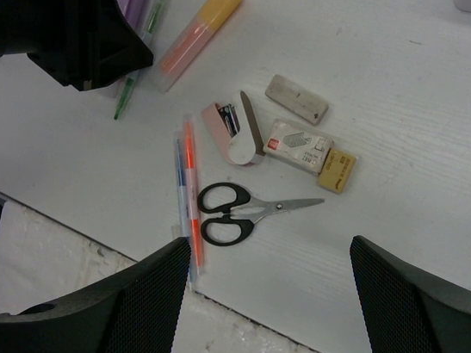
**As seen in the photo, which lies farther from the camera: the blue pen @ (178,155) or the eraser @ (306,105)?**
The blue pen

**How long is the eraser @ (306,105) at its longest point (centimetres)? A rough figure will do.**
5 centimetres

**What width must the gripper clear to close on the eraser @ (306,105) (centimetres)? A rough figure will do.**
2 centimetres

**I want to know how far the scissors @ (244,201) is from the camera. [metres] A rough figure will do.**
0.31 metres

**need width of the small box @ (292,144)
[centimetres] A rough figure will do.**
3 centimetres

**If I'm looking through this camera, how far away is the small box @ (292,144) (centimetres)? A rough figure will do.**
28 centimetres

